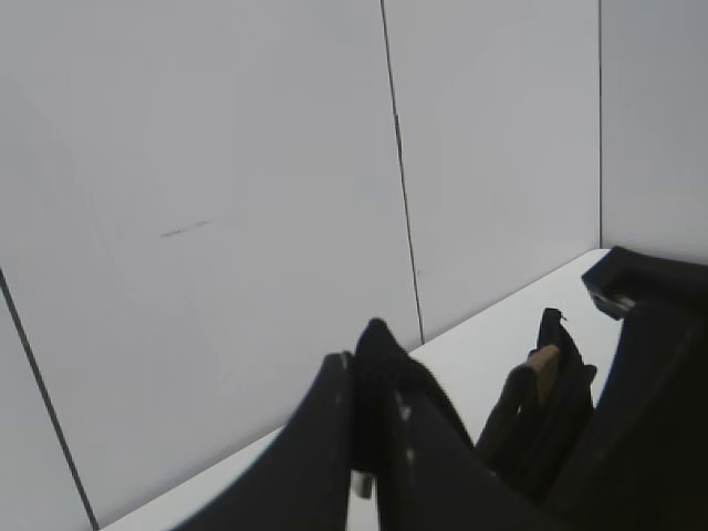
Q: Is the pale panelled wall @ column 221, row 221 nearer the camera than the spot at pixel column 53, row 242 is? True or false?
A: False
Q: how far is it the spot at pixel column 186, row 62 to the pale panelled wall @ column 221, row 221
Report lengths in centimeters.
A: 15.1
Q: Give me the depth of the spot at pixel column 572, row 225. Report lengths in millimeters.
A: 896
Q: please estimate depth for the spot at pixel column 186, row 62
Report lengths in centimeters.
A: 49.7
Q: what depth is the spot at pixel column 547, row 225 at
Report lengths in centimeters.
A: 85.7
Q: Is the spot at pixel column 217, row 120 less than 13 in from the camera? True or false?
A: False
